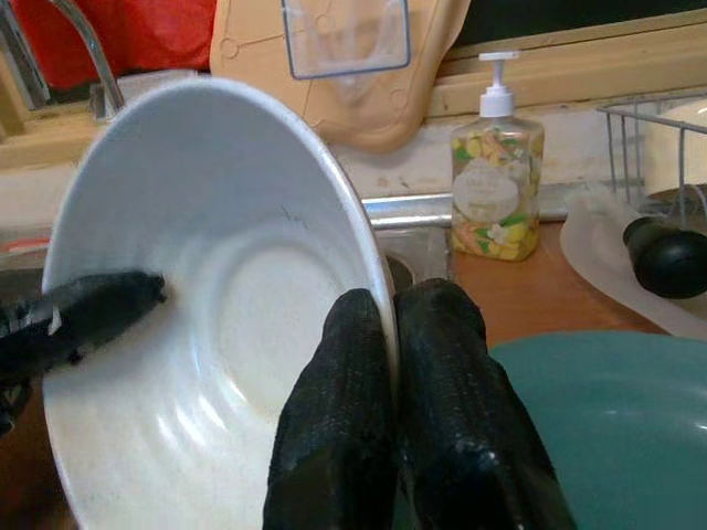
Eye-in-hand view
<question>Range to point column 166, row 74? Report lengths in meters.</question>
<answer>Close to 0.602 meters.</answer>
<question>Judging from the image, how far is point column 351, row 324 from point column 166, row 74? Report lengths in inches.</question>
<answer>Roughly 25.2 inches.</answer>
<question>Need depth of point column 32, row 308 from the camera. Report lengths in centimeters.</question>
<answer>It's 17.0 centimeters away.</answer>
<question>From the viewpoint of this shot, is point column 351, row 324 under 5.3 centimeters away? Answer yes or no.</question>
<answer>no</answer>
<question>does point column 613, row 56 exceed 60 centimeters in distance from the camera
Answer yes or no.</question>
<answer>no</answer>
